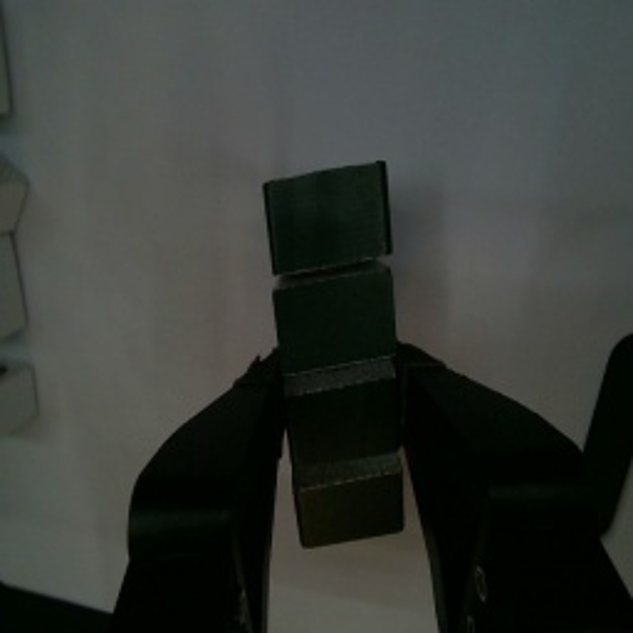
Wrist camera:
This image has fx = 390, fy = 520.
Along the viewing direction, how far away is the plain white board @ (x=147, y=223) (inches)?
6.9in or so.

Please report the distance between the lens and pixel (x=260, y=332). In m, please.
0.177m.

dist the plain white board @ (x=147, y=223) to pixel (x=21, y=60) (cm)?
It comes to 7.4cm.

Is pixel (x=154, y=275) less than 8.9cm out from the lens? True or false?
False

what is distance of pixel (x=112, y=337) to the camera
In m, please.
Depth: 0.189m.

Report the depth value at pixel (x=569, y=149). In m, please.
The camera is 0.146m from pixel (x=569, y=149).

